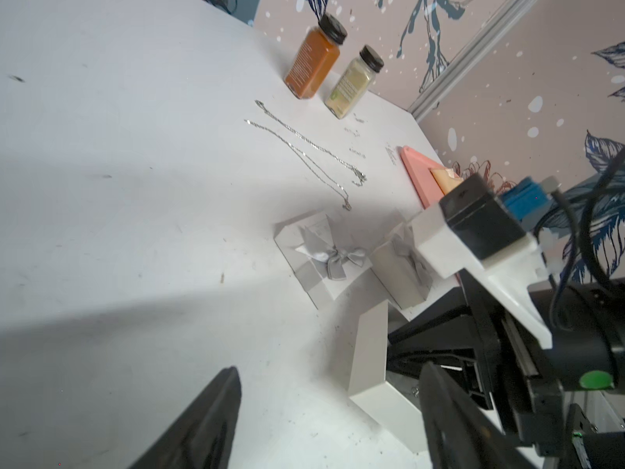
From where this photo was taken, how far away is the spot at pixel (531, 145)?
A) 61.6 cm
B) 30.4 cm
A
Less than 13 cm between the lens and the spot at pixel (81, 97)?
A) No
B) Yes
A
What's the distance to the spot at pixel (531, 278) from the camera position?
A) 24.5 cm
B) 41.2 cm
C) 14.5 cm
C
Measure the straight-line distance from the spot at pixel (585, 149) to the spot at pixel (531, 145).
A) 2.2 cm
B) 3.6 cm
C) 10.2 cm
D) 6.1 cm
C
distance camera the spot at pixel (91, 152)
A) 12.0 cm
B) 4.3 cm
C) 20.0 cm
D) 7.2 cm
C
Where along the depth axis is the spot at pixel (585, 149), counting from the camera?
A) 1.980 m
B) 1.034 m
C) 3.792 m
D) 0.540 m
D
